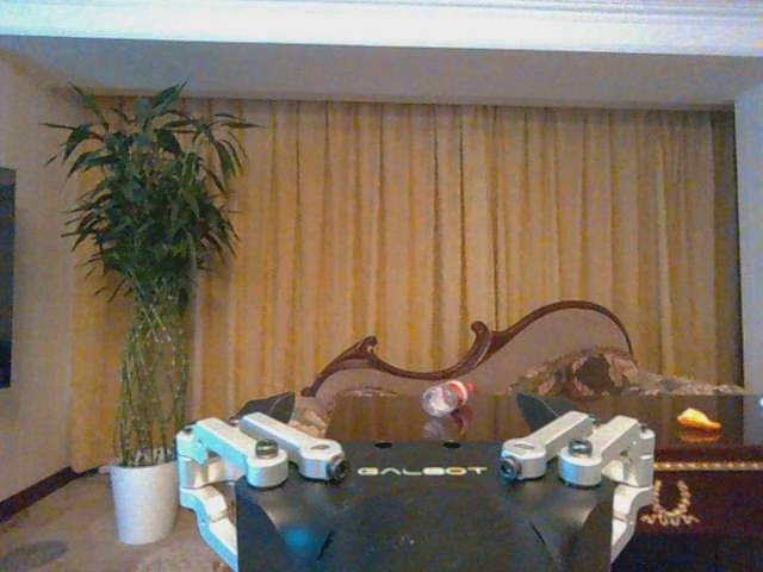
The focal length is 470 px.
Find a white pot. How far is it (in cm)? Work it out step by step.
Location: (144, 491)
Edges: (143, 468), (147, 542)
Span in pixels = √((147 - 143)² + (542 - 468)²) = 74 px
Actual span ≈ 34.2 cm
Distance from the camera = focal length × actual span / span in pixels = 470 × 34.2 / 74 = 217.2 cm
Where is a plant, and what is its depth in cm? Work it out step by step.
Location: (152, 215)
Edges: (149, 98), (153, 464)
Span in pixels = √((153 - 149)² + (464 - 98)²) = 366 px
Actual span ≈ 169.9 cm
Distance from the camera = focal length × actual span / span in pixels = 470 × 169.9 / 366 = 218.2 cm
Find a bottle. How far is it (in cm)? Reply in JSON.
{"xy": [444, 398], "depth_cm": 101.2}
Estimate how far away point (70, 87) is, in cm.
270.8
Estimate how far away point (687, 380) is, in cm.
201.9
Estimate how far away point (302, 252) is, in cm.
292.7
